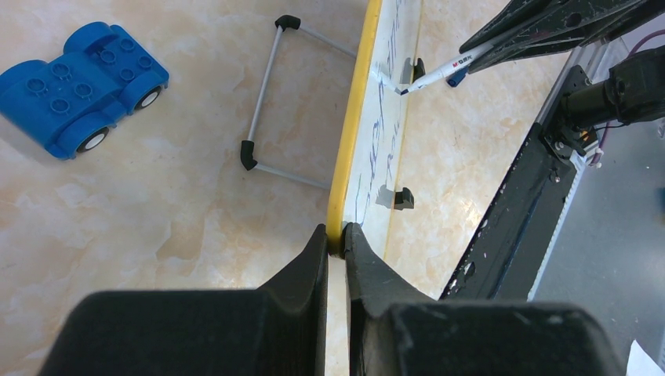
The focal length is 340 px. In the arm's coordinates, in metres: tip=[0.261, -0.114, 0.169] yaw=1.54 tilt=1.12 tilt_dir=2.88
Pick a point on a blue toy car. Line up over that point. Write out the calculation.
Blue toy car: pixel (67, 97)
Spot straight below the gripper: (256, 242)
Gap right in the image ≈ -0.133 m
Gap up in the image ≈ 0.084 m
Image right, in the arm's axes = (cos(yaw), sin(yaw)) = (cos(1.54), sin(1.54)) = (0.031, 1.000)
Image up, in the arm's axes = (-sin(yaw), cos(yaw)) = (-1.000, 0.031)
Move = gap right × image right + gap up × image up = -0.133 × (0.031, 1.000) + 0.084 × (-1.000, 0.031) = (-0.088, -0.130) m
Goal = tip + move = (0.261, -0.114) + (-0.088, -0.130) = (0.173, -0.244) m
Length of the move = √((-0.088)² + (-0.130)²) = 0.157 m
Lined up already (within 0.02 m)? 0.157 ≥ 0.02, so no
